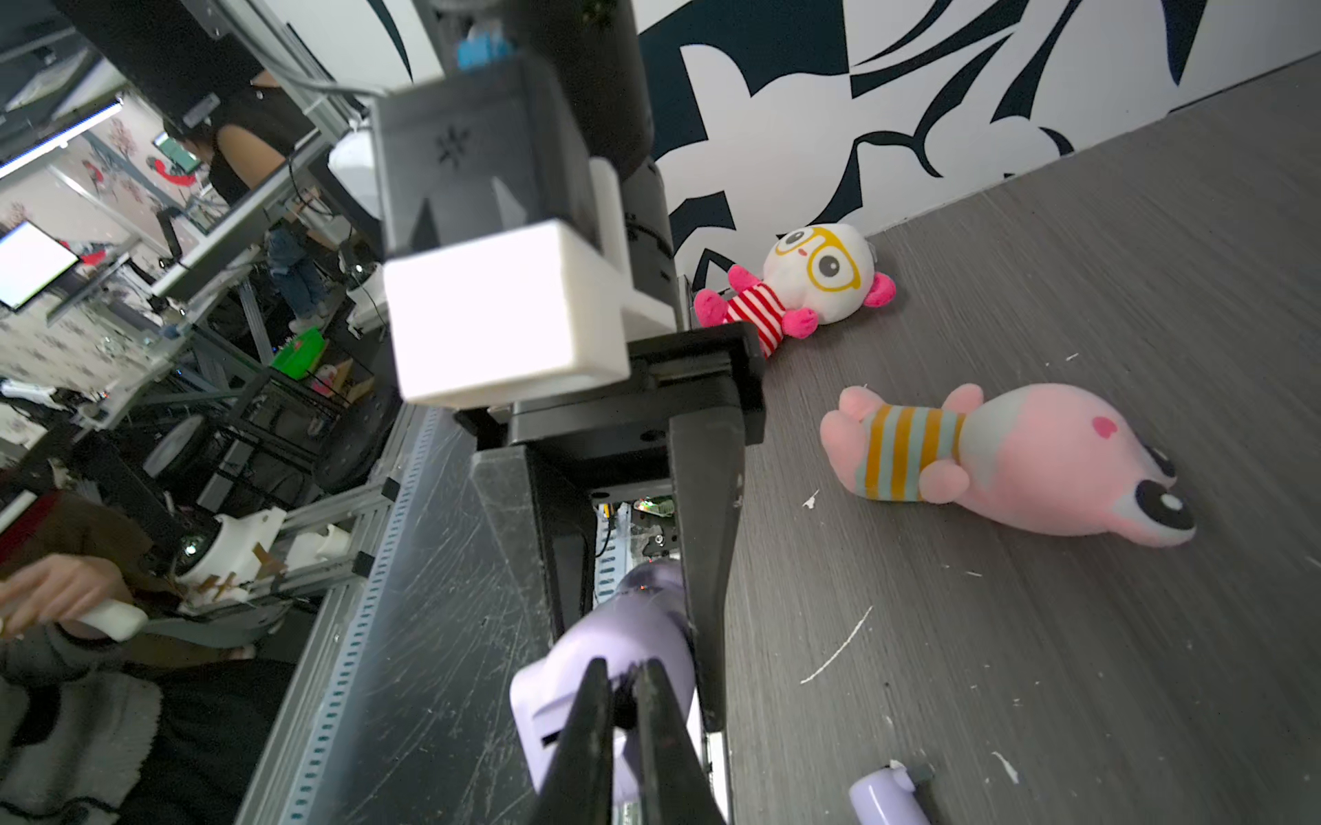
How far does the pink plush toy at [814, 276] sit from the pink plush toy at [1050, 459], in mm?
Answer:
272 millimetres
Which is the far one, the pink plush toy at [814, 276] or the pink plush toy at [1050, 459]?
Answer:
the pink plush toy at [814, 276]
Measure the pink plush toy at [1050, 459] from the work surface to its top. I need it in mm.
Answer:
92 millimetres
